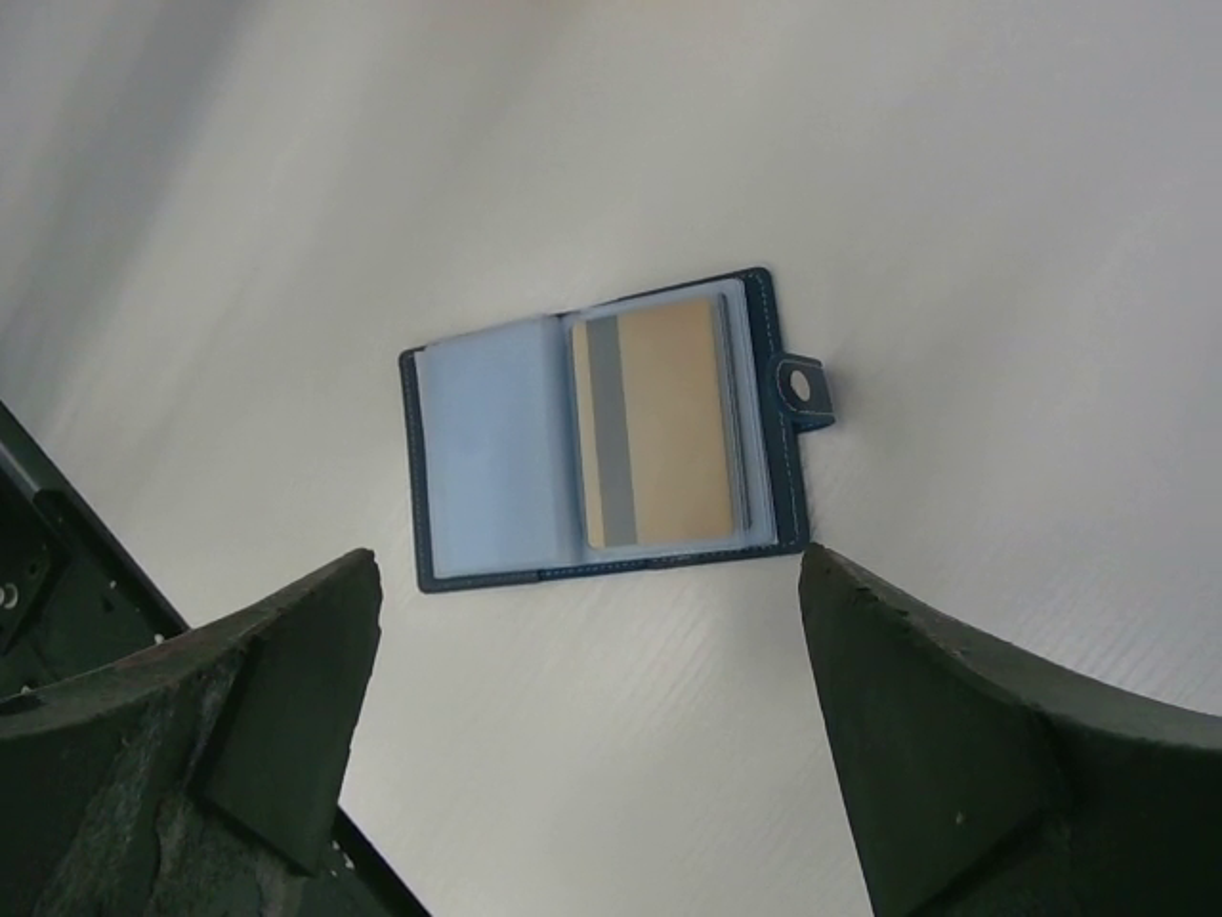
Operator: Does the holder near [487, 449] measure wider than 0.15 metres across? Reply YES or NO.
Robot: NO.
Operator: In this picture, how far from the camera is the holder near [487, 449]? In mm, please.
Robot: Around 297 millimetres.
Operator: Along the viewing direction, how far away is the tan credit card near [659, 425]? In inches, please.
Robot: The tan credit card near [659, 425] sits about 10.6 inches away.
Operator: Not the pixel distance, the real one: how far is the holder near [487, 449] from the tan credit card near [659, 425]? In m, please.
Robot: My estimate is 0.072 metres.
